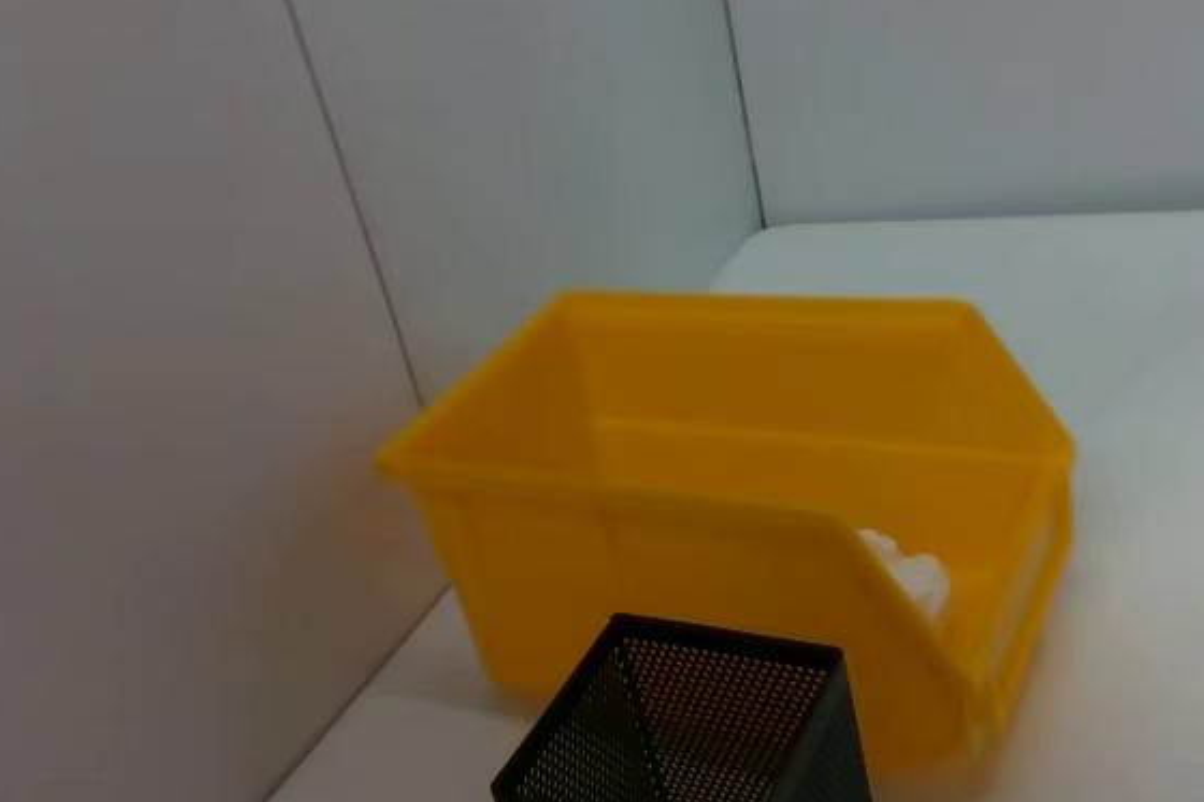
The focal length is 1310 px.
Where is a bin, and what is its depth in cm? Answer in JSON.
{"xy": [749, 502], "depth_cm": 39.9}
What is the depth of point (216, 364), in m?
0.473
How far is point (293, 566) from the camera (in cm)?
51.3
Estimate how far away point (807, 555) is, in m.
0.398
